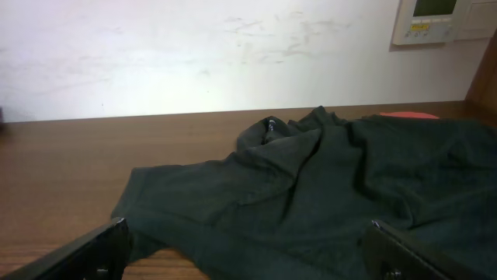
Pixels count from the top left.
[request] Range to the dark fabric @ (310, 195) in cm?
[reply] 34.7
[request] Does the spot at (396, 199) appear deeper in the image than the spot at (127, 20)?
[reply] no
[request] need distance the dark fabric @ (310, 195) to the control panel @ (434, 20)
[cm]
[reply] 48.4
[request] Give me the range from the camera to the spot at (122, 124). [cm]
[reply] 58.9
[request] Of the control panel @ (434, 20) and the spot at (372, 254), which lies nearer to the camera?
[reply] spot at (372, 254)
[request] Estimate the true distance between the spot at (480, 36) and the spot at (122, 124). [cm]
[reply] 83.2
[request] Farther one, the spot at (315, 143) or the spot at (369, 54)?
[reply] spot at (369, 54)
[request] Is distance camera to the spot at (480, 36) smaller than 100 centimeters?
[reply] yes
